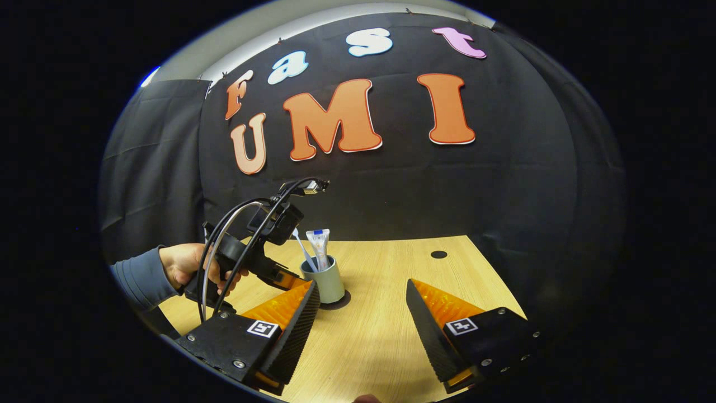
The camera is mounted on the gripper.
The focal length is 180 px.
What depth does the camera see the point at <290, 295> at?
Around 116 mm.
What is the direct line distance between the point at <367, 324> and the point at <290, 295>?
Around 264 mm.
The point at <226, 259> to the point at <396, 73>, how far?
Around 756 mm.
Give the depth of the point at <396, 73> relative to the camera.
Around 454 mm.
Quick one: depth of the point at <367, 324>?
Around 286 mm.
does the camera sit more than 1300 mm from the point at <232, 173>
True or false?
False.
